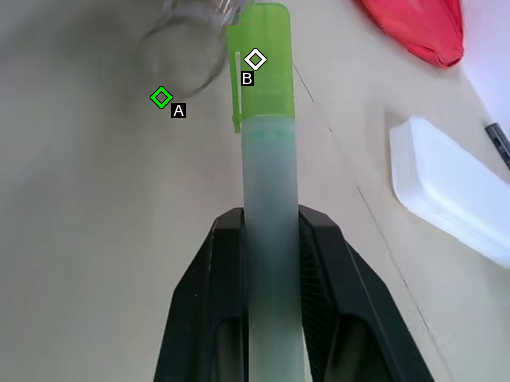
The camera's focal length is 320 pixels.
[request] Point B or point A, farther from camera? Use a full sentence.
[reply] Of point B and point A, the one farther from the camera is point A.
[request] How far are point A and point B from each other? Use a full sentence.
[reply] The actual distance between point A and point B is close to 99 mm.
